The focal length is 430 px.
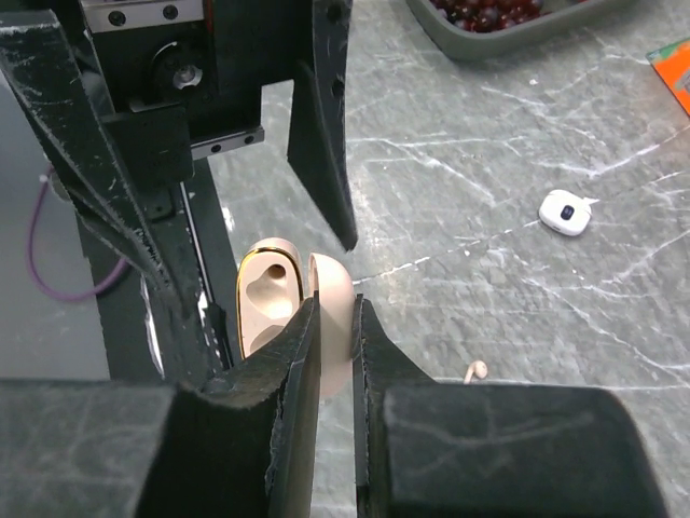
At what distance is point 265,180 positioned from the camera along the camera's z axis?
0.520 meters

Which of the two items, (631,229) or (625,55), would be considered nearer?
(631,229)

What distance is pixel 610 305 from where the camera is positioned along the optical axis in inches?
18.21

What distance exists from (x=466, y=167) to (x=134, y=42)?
1.355 ft

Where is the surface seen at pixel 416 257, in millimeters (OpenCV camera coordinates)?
(73, 1, 485)

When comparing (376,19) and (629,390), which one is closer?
(629,390)

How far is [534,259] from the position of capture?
48.1 centimetres

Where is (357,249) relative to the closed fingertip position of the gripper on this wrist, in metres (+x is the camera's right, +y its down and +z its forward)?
(0.011, -0.026, 0.340)

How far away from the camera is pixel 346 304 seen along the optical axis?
0.138m

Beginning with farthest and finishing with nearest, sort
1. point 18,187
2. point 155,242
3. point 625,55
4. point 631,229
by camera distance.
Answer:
point 625,55, point 18,187, point 631,229, point 155,242

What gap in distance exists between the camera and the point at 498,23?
0.527m

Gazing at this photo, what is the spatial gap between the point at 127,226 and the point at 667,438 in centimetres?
51.6

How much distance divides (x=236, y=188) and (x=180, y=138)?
313mm

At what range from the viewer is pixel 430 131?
21.04 inches

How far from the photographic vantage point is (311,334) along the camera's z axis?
10.9 cm

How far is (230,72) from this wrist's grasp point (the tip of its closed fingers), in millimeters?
126

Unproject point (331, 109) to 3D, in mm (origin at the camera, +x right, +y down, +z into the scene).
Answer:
(-10, -72, 207)

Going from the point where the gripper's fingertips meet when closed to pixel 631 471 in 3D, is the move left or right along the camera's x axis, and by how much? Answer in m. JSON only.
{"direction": "right", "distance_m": 0.025}

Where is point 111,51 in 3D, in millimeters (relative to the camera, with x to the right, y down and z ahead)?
(-99, -85, 173)

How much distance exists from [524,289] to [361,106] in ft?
0.993

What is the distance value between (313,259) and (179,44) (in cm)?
12.1

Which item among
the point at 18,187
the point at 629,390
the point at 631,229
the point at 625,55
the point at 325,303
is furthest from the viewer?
the point at 625,55

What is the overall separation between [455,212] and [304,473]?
1.434ft

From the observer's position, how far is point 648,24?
577 mm

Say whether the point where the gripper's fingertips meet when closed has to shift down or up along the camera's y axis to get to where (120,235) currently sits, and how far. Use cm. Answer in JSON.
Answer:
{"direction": "up", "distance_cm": 2.8}

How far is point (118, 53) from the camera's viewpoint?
0.175m

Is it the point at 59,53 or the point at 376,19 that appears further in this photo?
the point at 376,19
